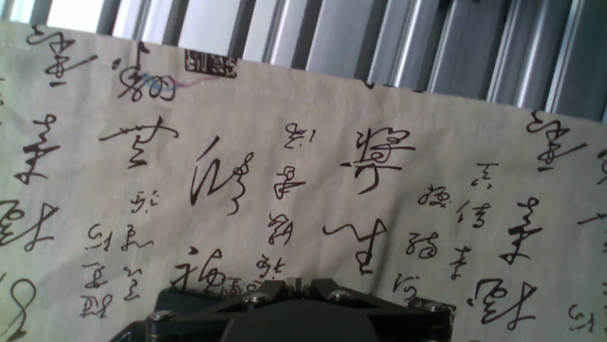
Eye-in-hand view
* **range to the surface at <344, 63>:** 27.0 cm
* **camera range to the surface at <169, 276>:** 26.4 cm
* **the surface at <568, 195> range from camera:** 27.3 cm
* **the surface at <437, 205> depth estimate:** 26.9 cm
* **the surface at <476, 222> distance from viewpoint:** 27.1 cm
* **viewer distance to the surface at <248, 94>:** 26.5 cm
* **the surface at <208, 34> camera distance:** 26.6 cm
